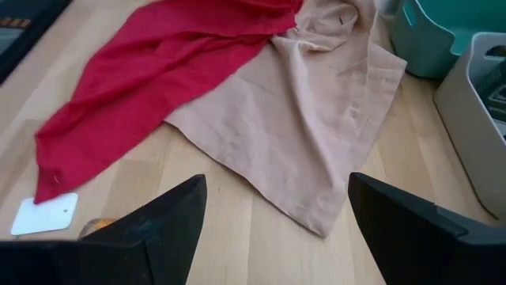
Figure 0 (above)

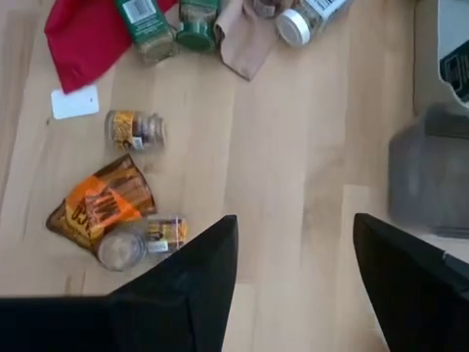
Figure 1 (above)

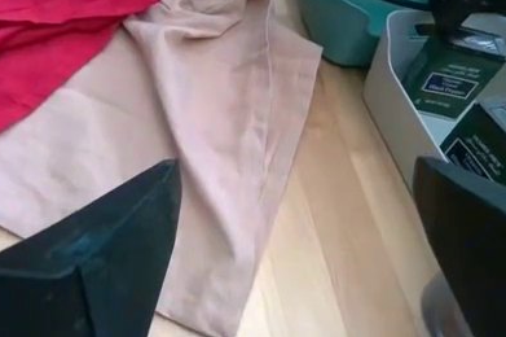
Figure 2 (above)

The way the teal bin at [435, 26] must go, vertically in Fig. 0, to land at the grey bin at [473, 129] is down.
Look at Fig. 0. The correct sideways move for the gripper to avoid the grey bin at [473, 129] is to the left.
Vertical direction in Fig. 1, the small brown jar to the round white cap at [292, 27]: up.
